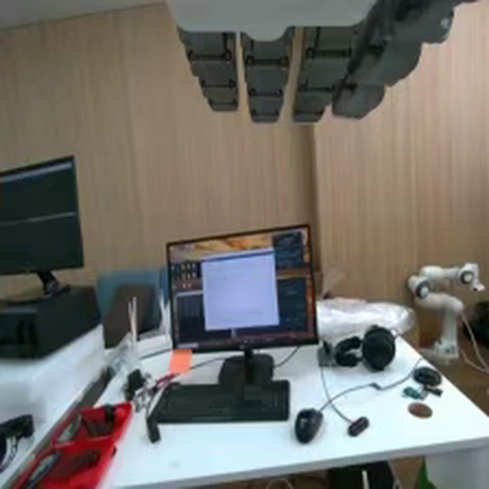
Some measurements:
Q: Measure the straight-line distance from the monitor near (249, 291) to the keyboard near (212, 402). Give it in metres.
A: 0.306 metres
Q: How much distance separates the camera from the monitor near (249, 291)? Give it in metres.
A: 1.074 metres
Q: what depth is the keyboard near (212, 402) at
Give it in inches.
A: 37.4 inches
